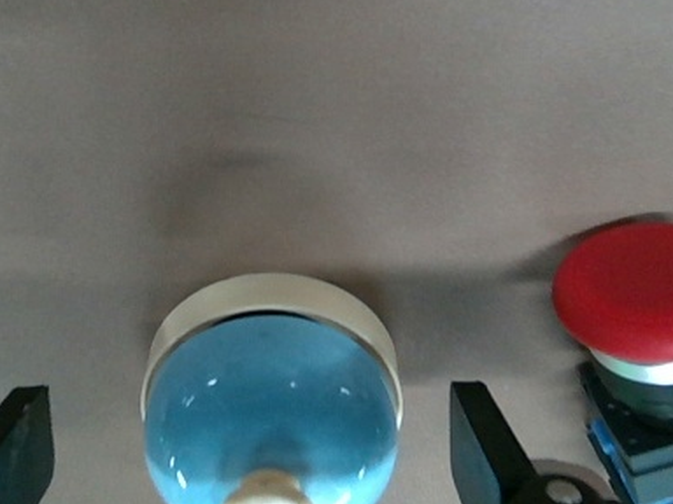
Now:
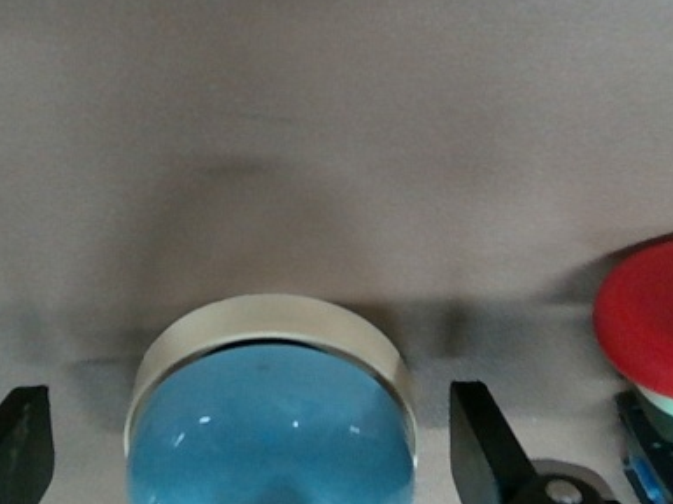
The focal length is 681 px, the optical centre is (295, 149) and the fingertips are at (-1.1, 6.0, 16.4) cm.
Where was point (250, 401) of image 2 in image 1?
[252, 365]
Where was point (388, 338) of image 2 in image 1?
[373, 311]
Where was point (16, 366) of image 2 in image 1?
[44, 339]
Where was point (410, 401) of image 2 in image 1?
[393, 365]
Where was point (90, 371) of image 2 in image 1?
[110, 343]
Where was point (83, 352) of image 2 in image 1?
[104, 325]
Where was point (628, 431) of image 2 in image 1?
[588, 397]
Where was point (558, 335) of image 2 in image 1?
[523, 308]
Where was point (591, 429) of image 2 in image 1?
[557, 396]
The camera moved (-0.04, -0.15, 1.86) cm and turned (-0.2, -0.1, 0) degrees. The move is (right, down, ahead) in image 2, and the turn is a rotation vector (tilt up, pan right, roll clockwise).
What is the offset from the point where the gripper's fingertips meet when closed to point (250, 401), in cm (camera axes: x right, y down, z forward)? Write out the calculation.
Match in image 1: (252, 365)
Lens distortion: small
Corrected for the turn = (252, 365) rotated by (0.2, 0.1, 0) degrees = (253, 362)
Disparity in y = 362 - 401 = -39 px
Pixels from centre = 362 - 149 = 213 px
Depth = (focal length * move down - pixels from centre * move ahead) / disparity = (681 * (-0.15) - 213 * 1.86) / (-39) = (-102.15 - 396.18) / (-39) = -498.33 / (-39) = 12.8 cm
Right of the camera = (x - centre x) * depth / focal length = (250 - 295) * 12.8 / 681 = -0.8 cm
Down from the camera = (y - centre y) * depth / focal length = (401 - 149) * 12.8 / 681 = 4.7 cm
From the fingertips = (right, down, depth) - fingertips = (-0.8, 4.7, 12.8) - (-1.1, 6.0, 16.4) = (0.3, -1.3, -3.6) cm
If I closed now, would that point be between the fingertips? maybe
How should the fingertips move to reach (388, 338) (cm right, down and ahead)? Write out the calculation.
Match in image 1: (373, 311)
Lens distortion: small
Corrected for the turn = (373, 311) rotated by (0.2, 0.1, 0) degrees = (374, 309)
Disparity in y = 309 - 338 = -29 px
Pixels from centre = 309 - 149 = 160 px
Depth = (focal length * move down - pixels from centre * move ahead) / disparity = (681 * (-0.15) - 160 * 1.86) / (-29) = (-102.15 - 297.6) / (-29) = -399.75 / (-29) = 13.8 cm
Right of the camera = (x - centre x) * depth / focal length = (388 - 295) * 13.8 / 681 = 1.9 cm
Down from the camera = (y - centre y) * depth / focal length = (338 - 149) * 13.8 / 681 = 3.8 cm
From the fingertips = (right, down, depth) - fingertips = (1.9, 3.8, 13.8) - (-1.1, 6.0, 16.4) = (3.0, -2.2, -2.6) cm
If I closed now, would that point be between the fingertips? no
